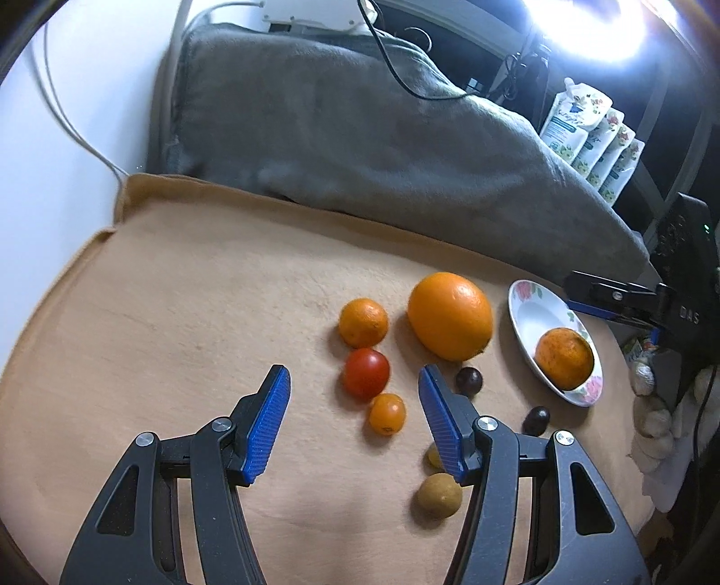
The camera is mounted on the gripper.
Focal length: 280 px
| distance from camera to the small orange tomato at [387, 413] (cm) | 15.6 |
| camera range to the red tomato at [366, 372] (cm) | 16.7 |
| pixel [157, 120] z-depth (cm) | 19.2 |
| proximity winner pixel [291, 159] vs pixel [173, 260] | pixel [173, 260] |
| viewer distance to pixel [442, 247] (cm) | 30.8 |
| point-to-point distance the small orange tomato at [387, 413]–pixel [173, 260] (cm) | 20.3 |
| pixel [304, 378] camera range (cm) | 17.2 |
